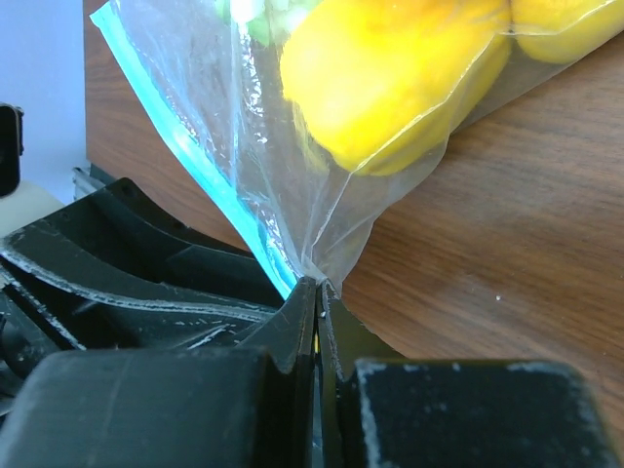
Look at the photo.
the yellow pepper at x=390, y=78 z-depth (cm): 14.9
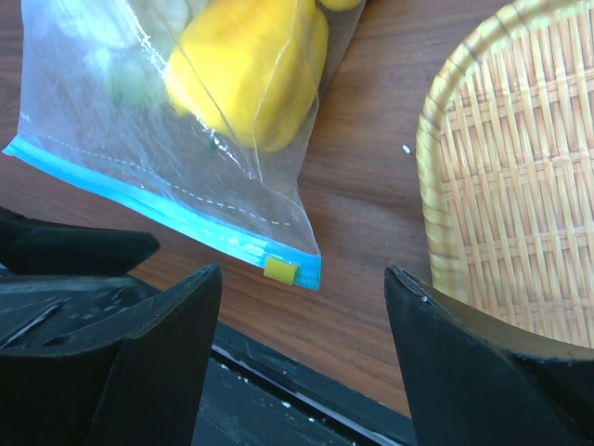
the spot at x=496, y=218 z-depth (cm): 17.0
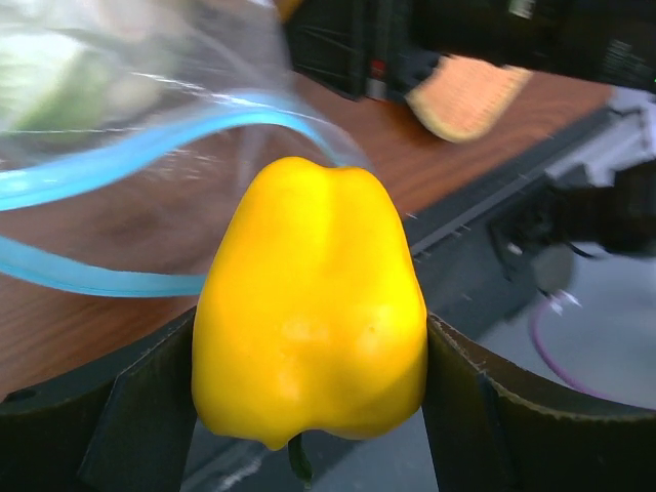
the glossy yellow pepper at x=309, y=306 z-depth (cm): 9.9
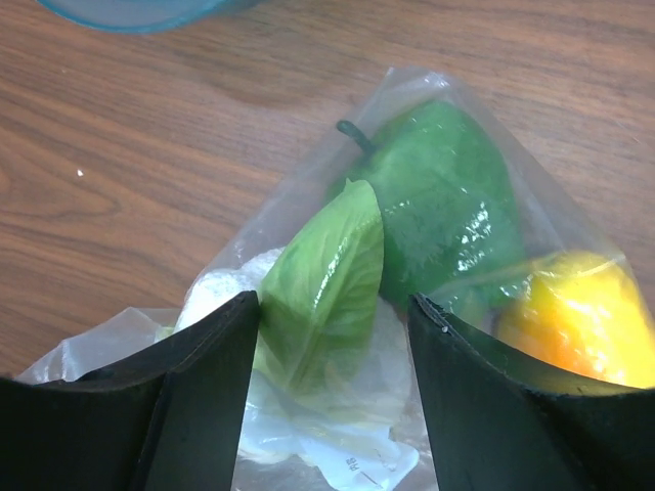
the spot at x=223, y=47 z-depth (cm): 21.5
